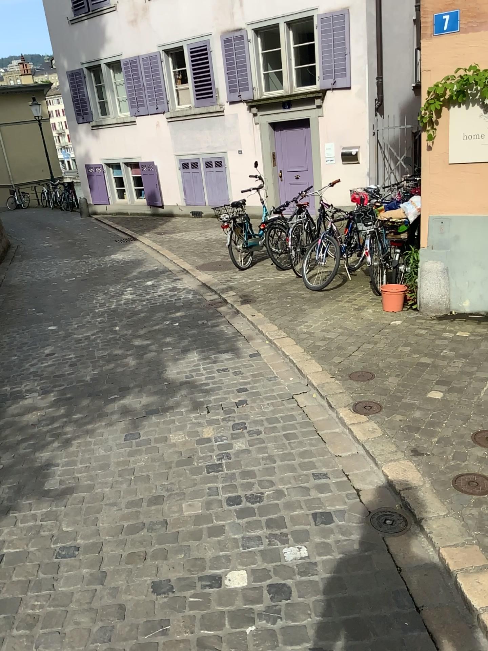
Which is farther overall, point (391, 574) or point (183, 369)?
point (183, 369)

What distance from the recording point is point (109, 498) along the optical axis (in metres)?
2.74

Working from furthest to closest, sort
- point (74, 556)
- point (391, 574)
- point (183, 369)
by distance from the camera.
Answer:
point (183, 369) → point (74, 556) → point (391, 574)

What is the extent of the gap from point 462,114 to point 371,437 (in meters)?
2.96

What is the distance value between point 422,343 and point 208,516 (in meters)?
2.48

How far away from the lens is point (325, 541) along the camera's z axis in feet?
7.58

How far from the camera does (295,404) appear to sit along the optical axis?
362 cm

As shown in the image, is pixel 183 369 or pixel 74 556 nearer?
pixel 74 556

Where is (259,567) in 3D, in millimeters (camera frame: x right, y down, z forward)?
(66, 1003, 2193)

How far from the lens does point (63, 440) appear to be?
339 centimetres

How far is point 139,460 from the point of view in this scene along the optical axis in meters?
3.08

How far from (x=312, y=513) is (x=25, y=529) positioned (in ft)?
4.42

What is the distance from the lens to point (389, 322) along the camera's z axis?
4.84m

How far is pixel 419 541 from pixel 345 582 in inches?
15.6

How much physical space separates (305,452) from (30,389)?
2.36 meters

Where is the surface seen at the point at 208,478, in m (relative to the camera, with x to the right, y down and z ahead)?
(-0.18, 0.84, 2.85)

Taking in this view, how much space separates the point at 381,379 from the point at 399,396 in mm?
306

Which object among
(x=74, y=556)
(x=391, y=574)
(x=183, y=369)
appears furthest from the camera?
(x=183, y=369)

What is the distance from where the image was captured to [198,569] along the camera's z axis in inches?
86.8

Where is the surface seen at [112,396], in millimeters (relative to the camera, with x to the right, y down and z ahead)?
(-959, 573, 3980)

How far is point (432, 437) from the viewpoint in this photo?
115 inches

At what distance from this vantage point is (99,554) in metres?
2.35
